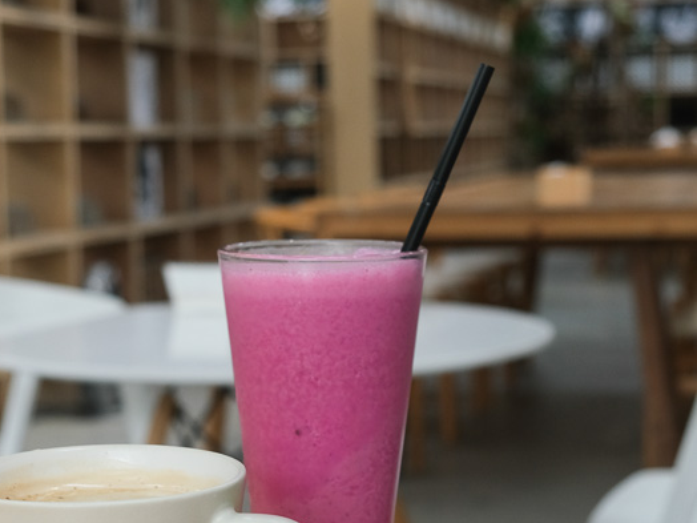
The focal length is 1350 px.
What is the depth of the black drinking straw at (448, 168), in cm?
52.4
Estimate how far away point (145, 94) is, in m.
5.13
